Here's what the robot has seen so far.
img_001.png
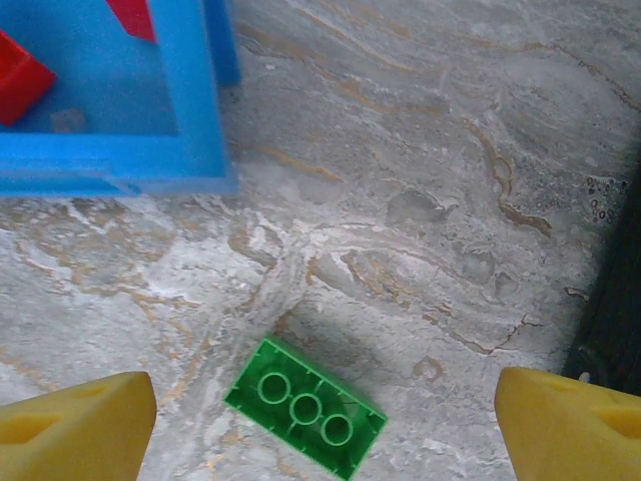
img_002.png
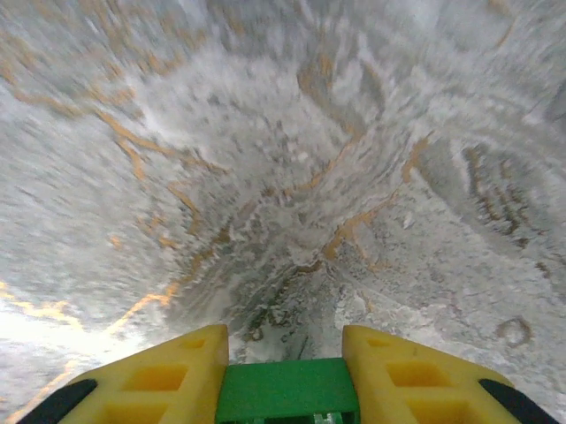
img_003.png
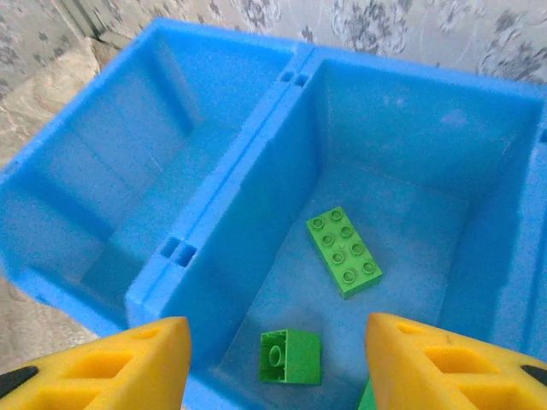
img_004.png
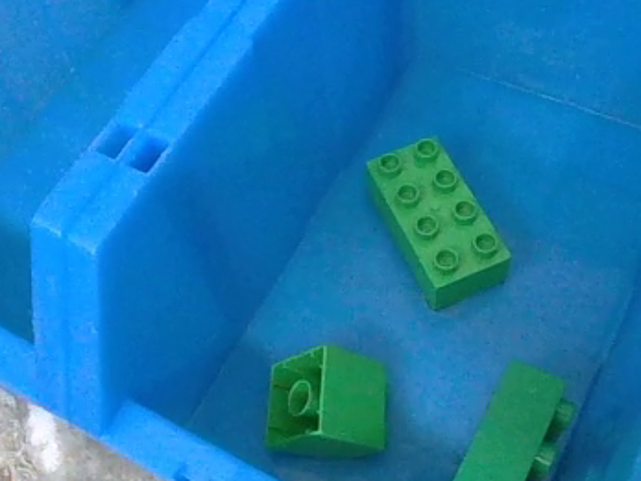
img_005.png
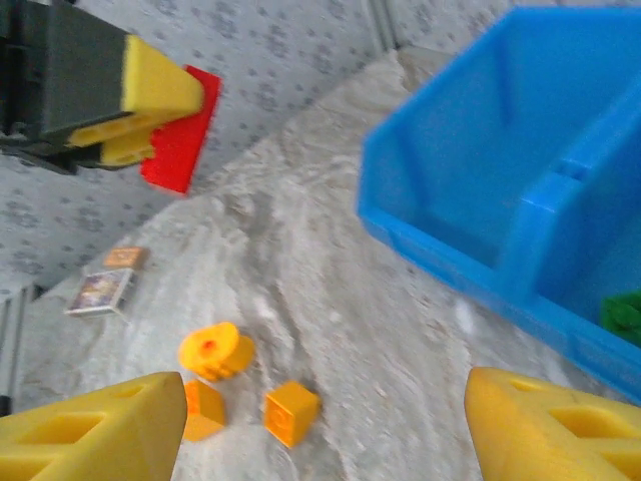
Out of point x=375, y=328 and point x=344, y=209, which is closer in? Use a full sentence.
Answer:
Of the two, point x=375, y=328 and point x=344, y=209, the one nearest the camera is point x=375, y=328.
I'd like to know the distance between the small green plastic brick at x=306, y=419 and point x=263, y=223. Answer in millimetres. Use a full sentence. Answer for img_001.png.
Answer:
The real-world distance between the small green plastic brick at x=306, y=419 and point x=263, y=223 is approximately 90 millimeters.
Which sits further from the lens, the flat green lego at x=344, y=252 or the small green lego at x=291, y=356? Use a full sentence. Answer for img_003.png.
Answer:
Of the two, the small green lego at x=291, y=356 and the flat green lego at x=344, y=252, the farther is the flat green lego.
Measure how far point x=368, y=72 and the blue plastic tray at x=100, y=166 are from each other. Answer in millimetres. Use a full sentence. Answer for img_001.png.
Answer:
The vector from point x=368, y=72 to the blue plastic tray at x=100, y=166 has a length of 135 millimeters.
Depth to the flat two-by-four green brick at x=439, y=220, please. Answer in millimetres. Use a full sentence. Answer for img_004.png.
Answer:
The distance between the lens and the flat two-by-four green brick at x=439, y=220 is 279 millimeters.
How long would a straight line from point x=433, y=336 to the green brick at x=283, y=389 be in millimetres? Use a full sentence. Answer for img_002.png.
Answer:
The real-world distance between point x=433, y=336 and the green brick at x=283, y=389 is approximately 63 millimeters.
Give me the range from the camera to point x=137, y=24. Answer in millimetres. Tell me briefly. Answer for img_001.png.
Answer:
The camera sees point x=137, y=24 at a depth of 171 millimeters.
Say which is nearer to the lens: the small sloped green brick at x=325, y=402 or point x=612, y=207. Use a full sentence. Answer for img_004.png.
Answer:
In the comparison between the small sloped green brick at x=325, y=402 and point x=612, y=207, the closer to the camera is the small sloped green brick at x=325, y=402.
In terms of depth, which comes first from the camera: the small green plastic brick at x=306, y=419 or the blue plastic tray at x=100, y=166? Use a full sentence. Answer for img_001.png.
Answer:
Of the small green plastic brick at x=306, y=419 and the blue plastic tray at x=100, y=166, the camera is closer to the blue plastic tray.
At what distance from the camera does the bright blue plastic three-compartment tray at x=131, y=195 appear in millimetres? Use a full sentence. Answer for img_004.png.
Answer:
From the lens, the bright blue plastic three-compartment tray at x=131, y=195 is about 187 millimeters away.
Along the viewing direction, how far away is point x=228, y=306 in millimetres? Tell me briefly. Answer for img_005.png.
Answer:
The z-distance from the camera to point x=228, y=306 is 425 millimeters.
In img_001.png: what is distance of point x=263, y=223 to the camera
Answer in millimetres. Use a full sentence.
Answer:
Relative to the camera, point x=263, y=223 sits at a depth of 189 millimeters.
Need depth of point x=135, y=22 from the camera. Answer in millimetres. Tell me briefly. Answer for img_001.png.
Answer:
Point x=135, y=22 is at a depth of 169 millimeters.
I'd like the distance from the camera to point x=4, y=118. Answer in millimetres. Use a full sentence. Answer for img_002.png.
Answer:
The estimated depth of point x=4, y=118 from the camera is 84 millimeters.
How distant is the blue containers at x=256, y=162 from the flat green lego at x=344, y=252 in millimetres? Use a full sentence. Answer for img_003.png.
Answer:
The Euclidean distance from the flat green lego at x=344, y=252 to the blue containers at x=256, y=162 measures 103 millimeters.
